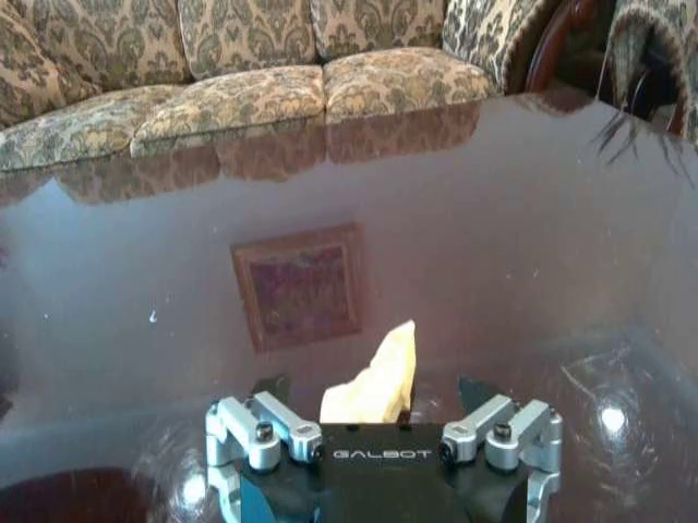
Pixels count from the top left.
far object the spot at pixel x=548, y=336 vs the spot at pixel x=369, y=194	the spot at pixel x=369, y=194
far object the spot at pixel x=569, y=170 vs the spot at pixel x=373, y=382	the spot at pixel x=569, y=170
far object the spot at pixel x=295, y=195 vs the spot at pixel x=635, y=355	the spot at pixel x=295, y=195
d(the spot at pixel x=295, y=195, the spot at pixel x=548, y=336)	335 mm
distance from camera to the spot at pixel x=671, y=482	184 mm
Euclidean distance the spot at pixel x=373, y=382 to the spot at pixel x=671, y=482	160 mm
distance the spot at pixel x=569, y=170 to the spot at pixel x=369, y=194	259 mm
